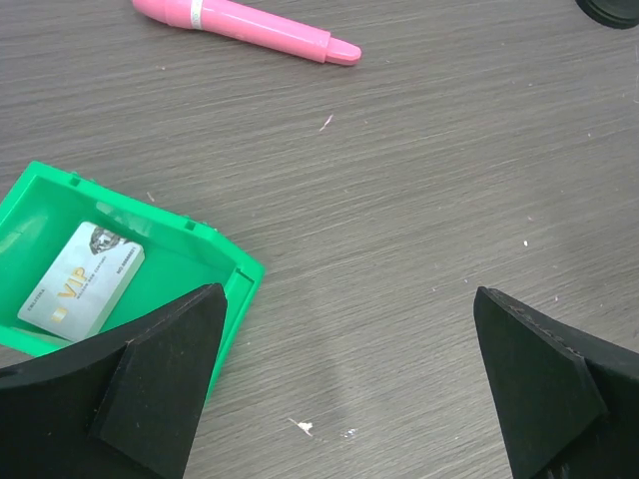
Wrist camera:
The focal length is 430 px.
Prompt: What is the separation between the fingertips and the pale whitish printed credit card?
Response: around 0.291 meters

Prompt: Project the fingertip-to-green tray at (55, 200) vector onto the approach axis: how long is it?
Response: around 0.154 meters

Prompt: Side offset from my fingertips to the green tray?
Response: 0.228 meters left

